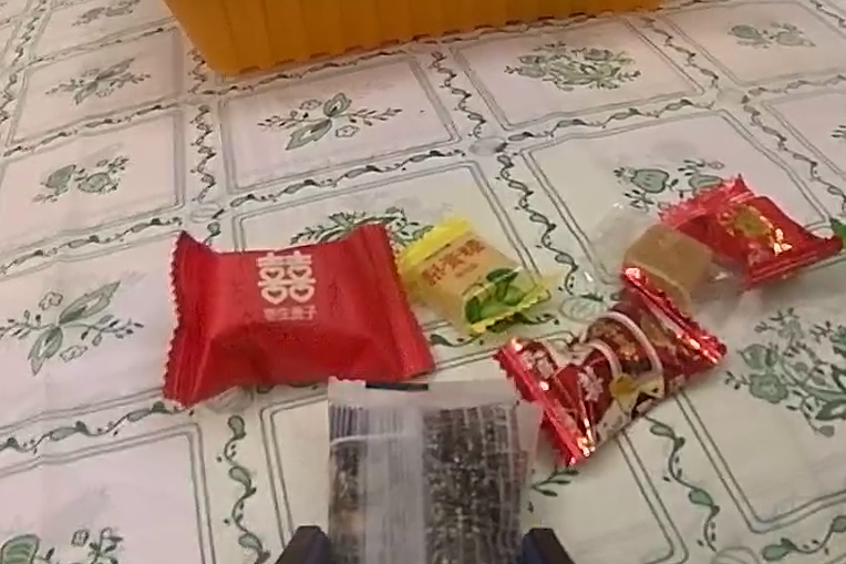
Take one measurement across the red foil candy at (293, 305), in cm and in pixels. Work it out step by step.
Actual size ~ 6.0 cm
Edges: (176, 320), (404, 292)
Size in the image = sqrt((404 - 176)**2 + (320 - 292)**2) = 230 px
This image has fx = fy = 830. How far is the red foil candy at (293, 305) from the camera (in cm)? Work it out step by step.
Depth = focal length * actual size / size in the image = 830 * 6.0 / 230 = 21.7 cm
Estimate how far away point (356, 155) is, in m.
0.29
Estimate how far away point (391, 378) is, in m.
0.21
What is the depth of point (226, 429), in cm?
20.6
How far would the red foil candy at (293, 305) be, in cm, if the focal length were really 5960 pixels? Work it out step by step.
Depth = focal length * actual size / size in the image = 5960 * 6.0 / 230 = 155.5 cm
